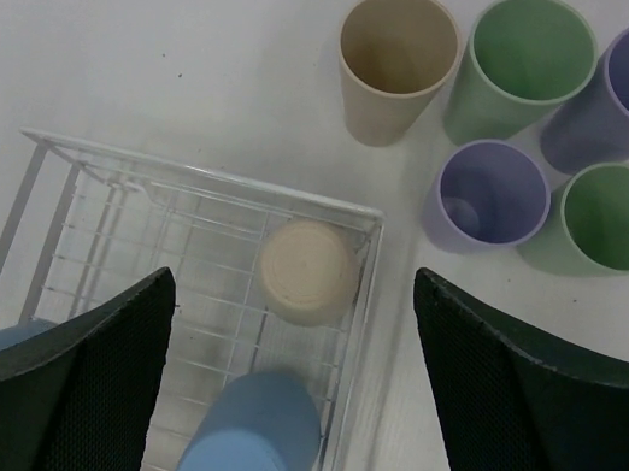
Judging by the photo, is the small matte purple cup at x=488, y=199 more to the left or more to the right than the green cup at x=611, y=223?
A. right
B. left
B
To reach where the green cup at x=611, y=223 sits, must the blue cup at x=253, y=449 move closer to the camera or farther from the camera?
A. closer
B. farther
B
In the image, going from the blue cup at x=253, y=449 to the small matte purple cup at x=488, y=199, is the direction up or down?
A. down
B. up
B
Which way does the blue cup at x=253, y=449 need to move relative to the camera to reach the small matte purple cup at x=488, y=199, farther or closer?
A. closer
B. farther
B
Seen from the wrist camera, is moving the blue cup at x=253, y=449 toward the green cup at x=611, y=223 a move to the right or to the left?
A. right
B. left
A
